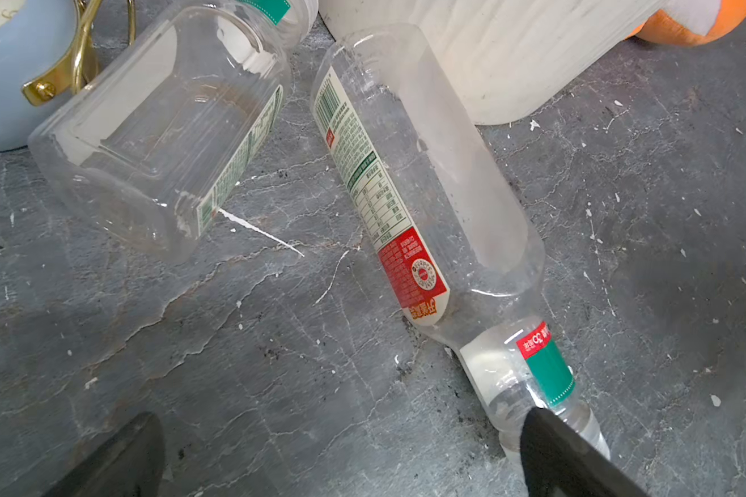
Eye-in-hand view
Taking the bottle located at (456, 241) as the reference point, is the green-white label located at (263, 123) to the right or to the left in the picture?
Left
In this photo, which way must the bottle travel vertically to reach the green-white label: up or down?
Up
